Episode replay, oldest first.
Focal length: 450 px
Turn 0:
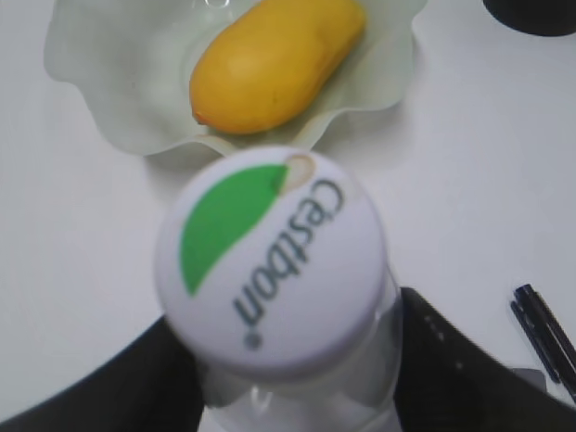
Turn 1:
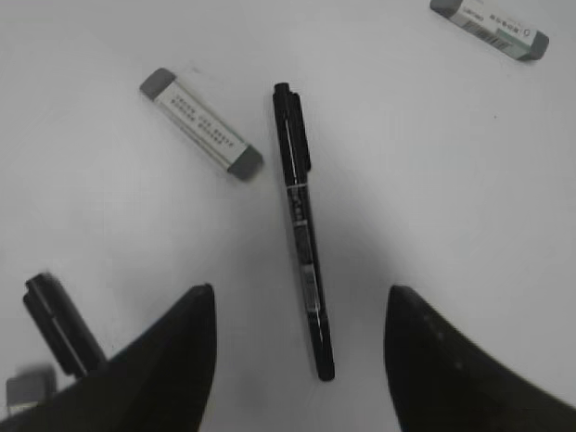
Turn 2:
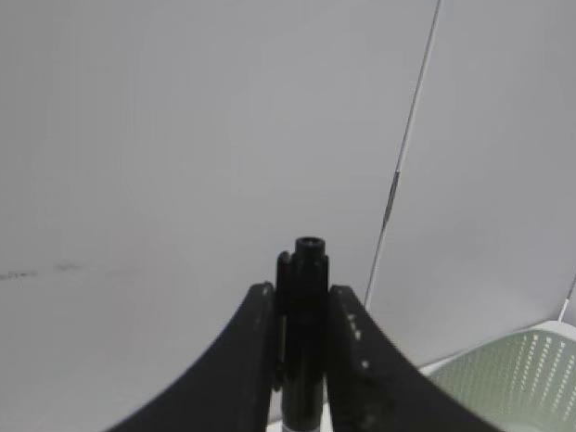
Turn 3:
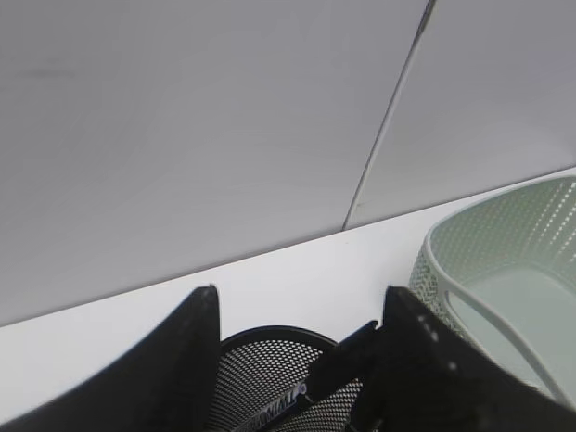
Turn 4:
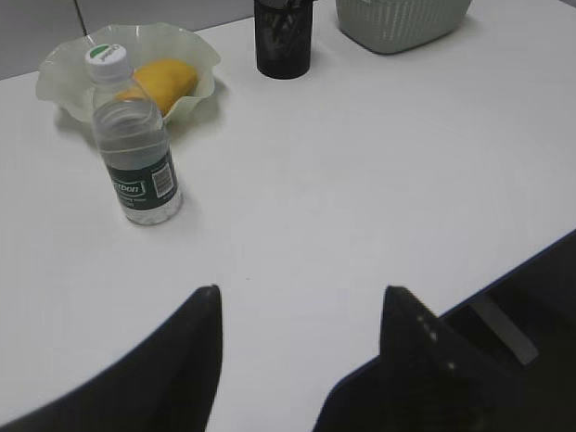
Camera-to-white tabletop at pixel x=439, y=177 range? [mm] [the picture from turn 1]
That's 230 millimeters.
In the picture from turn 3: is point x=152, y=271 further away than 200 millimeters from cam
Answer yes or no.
Yes.
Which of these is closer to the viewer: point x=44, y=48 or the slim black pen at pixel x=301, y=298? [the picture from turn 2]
The slim black pen at pixel x=301, y=298 sits closer.
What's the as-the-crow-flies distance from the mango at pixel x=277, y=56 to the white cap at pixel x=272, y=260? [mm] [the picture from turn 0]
Roughly 194 millimeters.
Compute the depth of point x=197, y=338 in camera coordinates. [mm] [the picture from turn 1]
About 100 millimeters from the camera.
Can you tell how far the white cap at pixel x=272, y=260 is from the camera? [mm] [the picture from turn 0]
Depth: 64 millimeters.
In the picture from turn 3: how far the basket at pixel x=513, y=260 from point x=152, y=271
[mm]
It comes to 300 millimeters.
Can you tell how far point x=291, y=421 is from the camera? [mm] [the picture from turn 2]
Maybe 116 millimeters.
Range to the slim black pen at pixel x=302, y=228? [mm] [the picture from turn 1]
I'd estimate 211 millimeters.
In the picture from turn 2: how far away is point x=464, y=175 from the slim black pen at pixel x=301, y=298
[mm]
Roughly 363 millimeters in a straight line.
